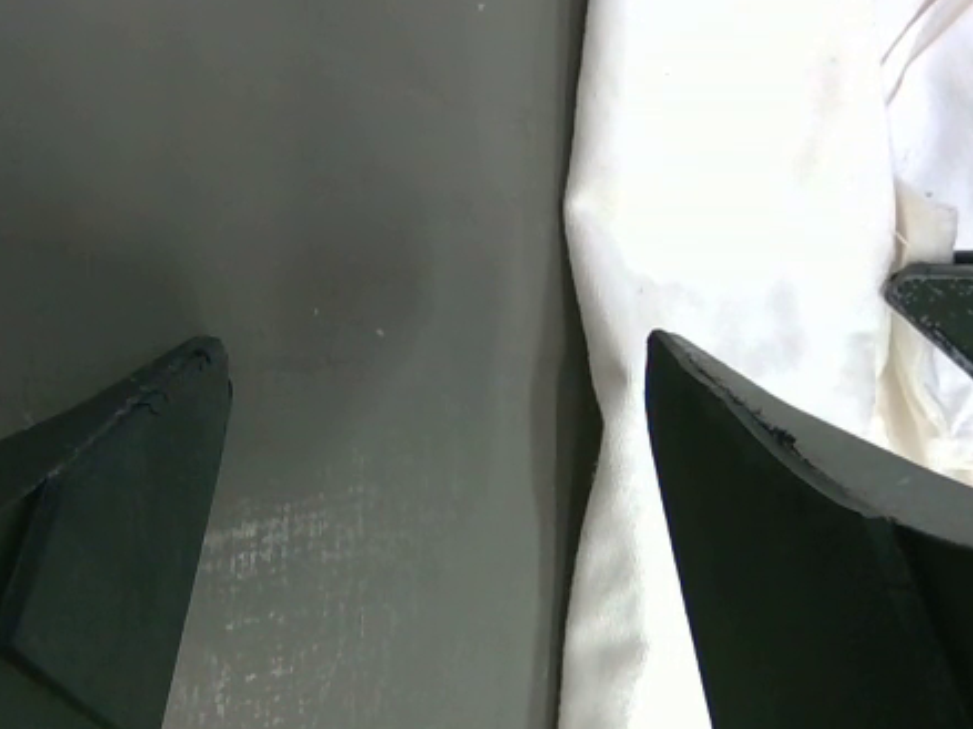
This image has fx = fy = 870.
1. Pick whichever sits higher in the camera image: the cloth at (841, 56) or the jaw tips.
The cloth at (841, 56).
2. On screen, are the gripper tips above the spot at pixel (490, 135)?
No.
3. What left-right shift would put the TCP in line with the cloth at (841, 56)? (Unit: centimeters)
Right: 10.1 centimeters.
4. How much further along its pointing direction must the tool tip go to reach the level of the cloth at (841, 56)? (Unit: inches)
3.6 inches.
